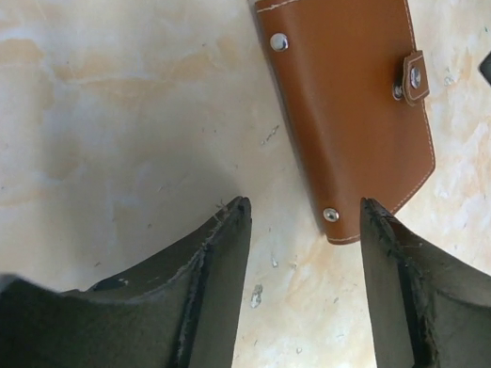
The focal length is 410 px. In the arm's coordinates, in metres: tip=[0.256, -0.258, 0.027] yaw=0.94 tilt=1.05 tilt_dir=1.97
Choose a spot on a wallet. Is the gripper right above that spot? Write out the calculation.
Wallet: at (343, 54)
Where the gripper would land: (271, 202)
Gap right in the image ≈ 0.022 m
Gap up in the image ≈ 0.060 m
Image right, in the arm's axes = (cos(yaw), sin(yaw)) = (cos(0.94), sin(0.94)) = (0.590, 0.808)
Image up, in the arm's axes = (-sin(yaw), cos(yaw)) = (-0.808, 0.590)
Move = gap right × image right + gap up × image up = 0.022 × (0.590, 0.808) + 0.060 × (-0.808, 0.590) = (-0.036, 0.053) m
Goal = tip + move = (0.256, -0.258) + (-0.036, 0.053) = (0.220, -0.205) m
Distance to move = √((-0.036)² + 0.053²) = 0.064 m
Lined up (within 0.02 m)? 0.064 ≥ 0.02, so no
